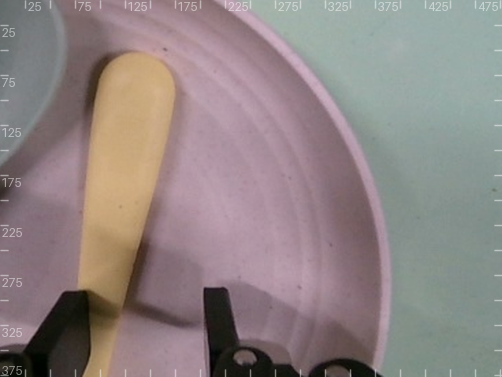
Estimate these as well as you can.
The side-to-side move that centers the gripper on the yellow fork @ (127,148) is 0.4 cm to the left.
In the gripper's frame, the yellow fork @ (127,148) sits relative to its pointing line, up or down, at 5.4 cm up.
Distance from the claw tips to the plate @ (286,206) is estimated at 5.6 cm.
